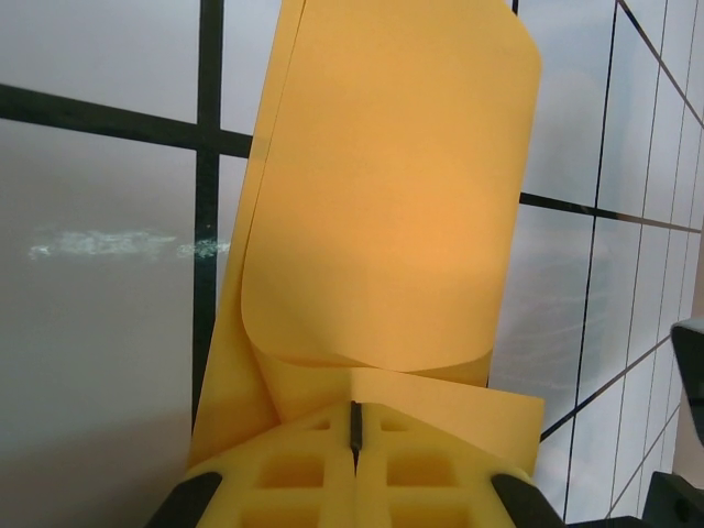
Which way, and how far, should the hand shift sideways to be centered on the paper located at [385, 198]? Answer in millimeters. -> 6 mm to the right
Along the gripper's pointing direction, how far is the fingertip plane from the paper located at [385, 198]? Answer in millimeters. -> about 27 mm
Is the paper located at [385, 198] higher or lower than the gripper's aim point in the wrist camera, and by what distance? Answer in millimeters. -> 42 mm up
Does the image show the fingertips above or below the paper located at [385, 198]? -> below
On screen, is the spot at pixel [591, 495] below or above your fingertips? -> below
